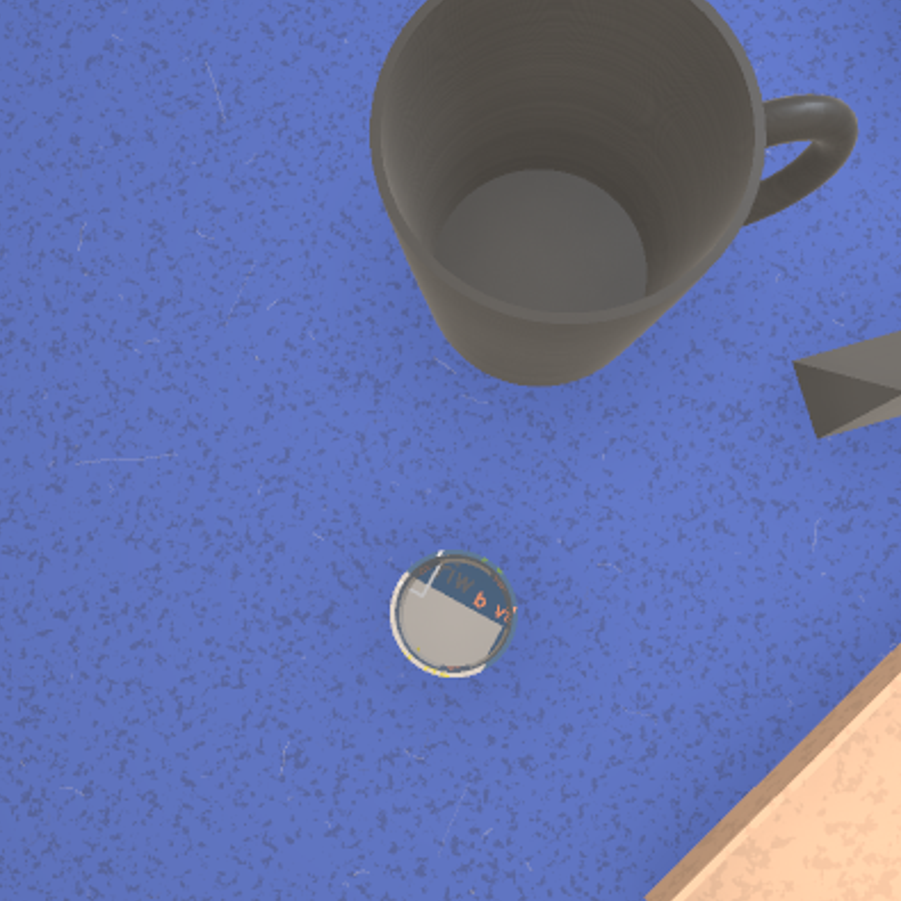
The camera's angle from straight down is 10 degrees.
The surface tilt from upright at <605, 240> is 90 degrees.
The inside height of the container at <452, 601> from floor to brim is 2.4 cm.
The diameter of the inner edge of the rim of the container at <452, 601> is 3.1 cm.
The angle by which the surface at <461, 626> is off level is 0 degrees.
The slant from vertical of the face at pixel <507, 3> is 5 degrees.
